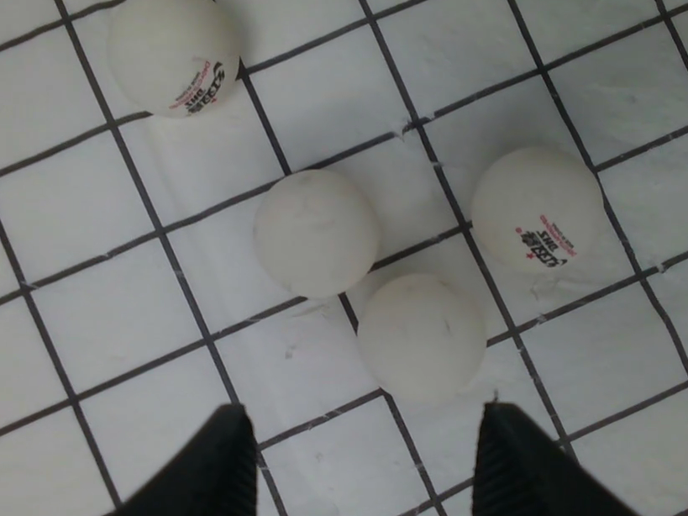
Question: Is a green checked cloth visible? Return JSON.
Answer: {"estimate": false}

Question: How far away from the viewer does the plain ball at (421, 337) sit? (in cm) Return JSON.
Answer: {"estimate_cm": 22.0}

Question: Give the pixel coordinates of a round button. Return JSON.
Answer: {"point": null}

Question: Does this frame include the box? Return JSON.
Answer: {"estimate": false}

